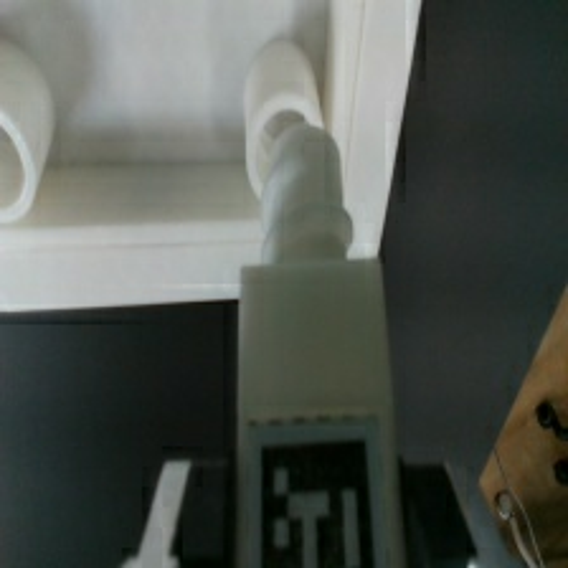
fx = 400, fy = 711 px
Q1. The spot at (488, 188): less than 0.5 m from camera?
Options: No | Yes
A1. Yes

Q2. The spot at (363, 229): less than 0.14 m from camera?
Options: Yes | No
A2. No

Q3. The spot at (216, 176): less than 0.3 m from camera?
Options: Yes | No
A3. Yes

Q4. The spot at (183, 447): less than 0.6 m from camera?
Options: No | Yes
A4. Yes

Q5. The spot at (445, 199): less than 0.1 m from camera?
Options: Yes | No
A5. No

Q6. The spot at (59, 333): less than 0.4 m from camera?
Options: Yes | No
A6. Yes

